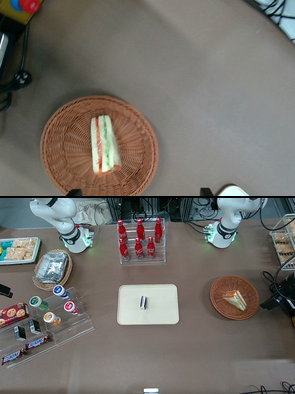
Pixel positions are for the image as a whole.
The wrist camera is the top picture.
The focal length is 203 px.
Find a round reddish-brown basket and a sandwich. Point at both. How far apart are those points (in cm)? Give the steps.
Round reddish-brown basket: at (62, 152), depth ≈ 53.8 cm
Sandwich: at (104, 144), depth ≈ 46.1 cm
Difference in the image plane ≈ 14.0 cm
Depth difference = 53.8 - 46.1 = 7.7 cm
Total distance = sqrt(difference in the image plane^2 + depth difference^2) = sqrt(14.0^2 + 7.7^2) = 16.0 cm
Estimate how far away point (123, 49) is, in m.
0.514
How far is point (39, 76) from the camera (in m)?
0.516
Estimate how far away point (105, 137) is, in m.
0.473
